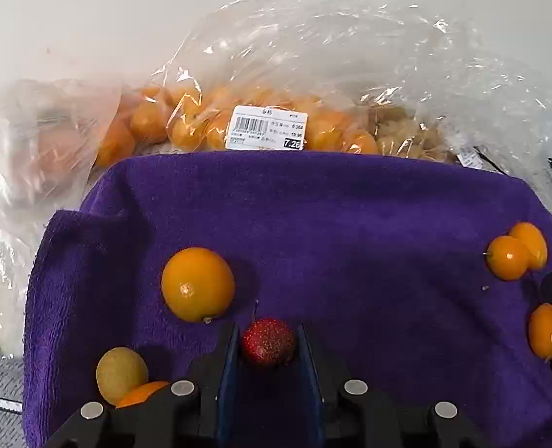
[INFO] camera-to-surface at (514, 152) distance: 10.3 in
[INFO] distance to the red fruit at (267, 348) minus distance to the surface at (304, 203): -2.8 in
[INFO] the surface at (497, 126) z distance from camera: 9.6 in
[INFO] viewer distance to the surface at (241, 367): 4.7 in
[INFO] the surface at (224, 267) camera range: 5.1 in
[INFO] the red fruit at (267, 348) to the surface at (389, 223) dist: 4.7 in
